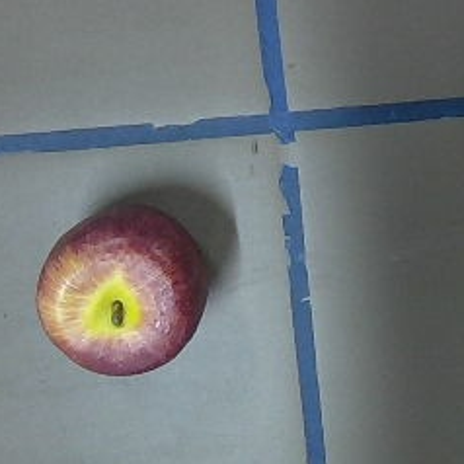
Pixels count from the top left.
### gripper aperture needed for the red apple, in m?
0.076 m

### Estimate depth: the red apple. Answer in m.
0.394 m

